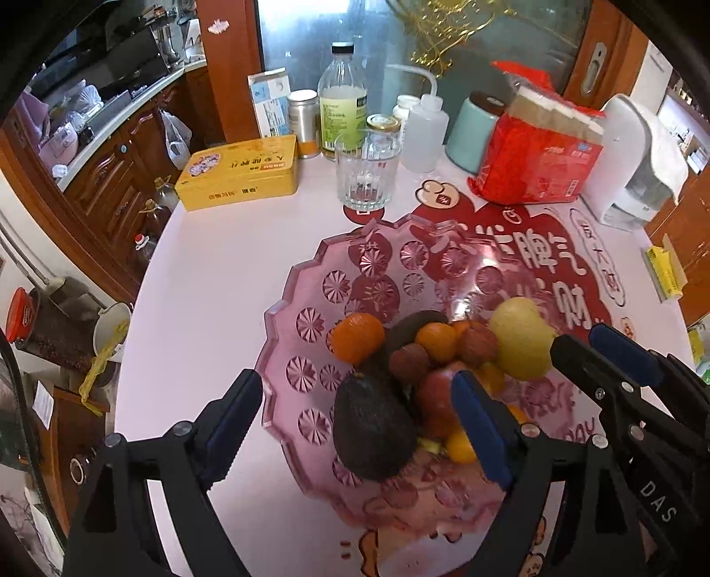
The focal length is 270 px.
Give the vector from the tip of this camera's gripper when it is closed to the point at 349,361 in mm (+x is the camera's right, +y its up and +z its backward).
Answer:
(-3, -14, -86)

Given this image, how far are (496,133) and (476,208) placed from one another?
0.123 metres

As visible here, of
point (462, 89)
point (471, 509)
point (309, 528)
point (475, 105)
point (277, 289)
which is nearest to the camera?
point (471, 509)

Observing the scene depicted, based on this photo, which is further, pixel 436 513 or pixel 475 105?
pixel 475 105

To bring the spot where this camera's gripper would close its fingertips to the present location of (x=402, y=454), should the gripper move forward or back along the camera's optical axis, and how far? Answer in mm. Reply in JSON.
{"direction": "forward", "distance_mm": 30}

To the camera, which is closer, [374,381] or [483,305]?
[374,381]

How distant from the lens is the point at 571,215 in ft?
1.287

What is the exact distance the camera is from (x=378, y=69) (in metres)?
0.350

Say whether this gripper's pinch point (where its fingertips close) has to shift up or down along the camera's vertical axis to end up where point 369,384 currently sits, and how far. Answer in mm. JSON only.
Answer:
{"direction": "down", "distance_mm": 24}

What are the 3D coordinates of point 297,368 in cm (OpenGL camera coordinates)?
(-4.4, -5.3, -20.8)

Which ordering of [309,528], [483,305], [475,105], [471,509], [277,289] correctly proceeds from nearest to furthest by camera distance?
[471,509] → [309,528] → [483,305] → [277,289] → [475,105]

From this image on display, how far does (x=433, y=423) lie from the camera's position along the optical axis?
0.191 meters

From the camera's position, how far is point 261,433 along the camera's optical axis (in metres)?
0.223

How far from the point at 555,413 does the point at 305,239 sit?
1.214ft

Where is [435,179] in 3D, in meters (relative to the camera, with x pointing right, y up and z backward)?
(0.131, 0.196, -0.397)

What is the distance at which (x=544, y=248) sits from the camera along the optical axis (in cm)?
34.3

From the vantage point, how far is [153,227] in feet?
3.459

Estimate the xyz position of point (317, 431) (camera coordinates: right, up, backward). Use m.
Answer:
(-0.027, -0.098, -0.188)

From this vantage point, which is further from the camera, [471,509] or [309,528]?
[309,528]

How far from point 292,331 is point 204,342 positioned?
122 millimetres

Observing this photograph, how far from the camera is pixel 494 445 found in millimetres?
69

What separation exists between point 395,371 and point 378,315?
0.257ft

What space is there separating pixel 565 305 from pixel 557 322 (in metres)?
0.131

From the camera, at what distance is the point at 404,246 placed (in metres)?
0.263

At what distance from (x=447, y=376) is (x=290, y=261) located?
213 mm

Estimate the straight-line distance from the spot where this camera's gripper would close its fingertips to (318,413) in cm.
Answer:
9.1

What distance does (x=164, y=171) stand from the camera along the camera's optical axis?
1.112m
